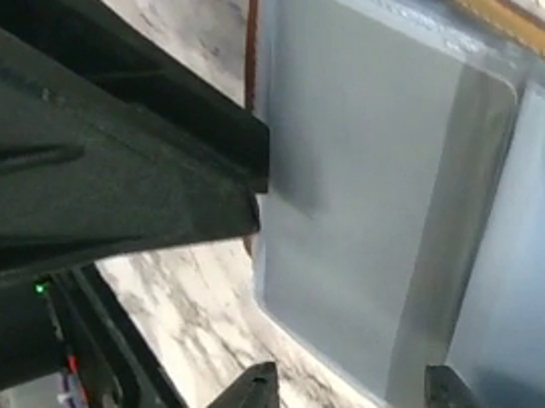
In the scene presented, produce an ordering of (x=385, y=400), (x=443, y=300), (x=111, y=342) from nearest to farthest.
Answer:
(x=443, y=300) < (x=385, y=400) < (x=111, y=342)

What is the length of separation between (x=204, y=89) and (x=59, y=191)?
0.128 feet

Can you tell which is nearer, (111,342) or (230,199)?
(230,199)

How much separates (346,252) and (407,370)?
2.8 cm

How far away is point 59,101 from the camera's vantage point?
5.92 inches

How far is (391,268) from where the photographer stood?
157 mm

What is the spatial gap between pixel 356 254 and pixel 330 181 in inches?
0.63

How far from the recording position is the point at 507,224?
0.13 metres

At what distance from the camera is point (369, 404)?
0.667ft

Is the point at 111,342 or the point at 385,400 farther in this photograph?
the point at 111,342

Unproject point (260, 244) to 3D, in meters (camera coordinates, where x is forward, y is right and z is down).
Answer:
(0.201, -0.003, 0.010)

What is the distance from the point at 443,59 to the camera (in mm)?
131

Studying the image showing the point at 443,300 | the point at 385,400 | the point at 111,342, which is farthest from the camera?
the point at 111,342

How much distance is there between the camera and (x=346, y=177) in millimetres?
161

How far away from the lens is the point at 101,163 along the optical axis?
0.16 meters

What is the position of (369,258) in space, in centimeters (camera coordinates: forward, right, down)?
(16.2, 2.0, 1.1)

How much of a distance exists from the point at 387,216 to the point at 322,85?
2.9cm

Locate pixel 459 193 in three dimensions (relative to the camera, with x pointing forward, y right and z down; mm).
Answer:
(135, 32, -2)

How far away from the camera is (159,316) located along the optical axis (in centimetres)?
34.7

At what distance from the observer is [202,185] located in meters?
0.16

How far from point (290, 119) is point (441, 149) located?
45 millimetres

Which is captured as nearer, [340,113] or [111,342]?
[340,113]

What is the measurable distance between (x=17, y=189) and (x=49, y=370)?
343 mm
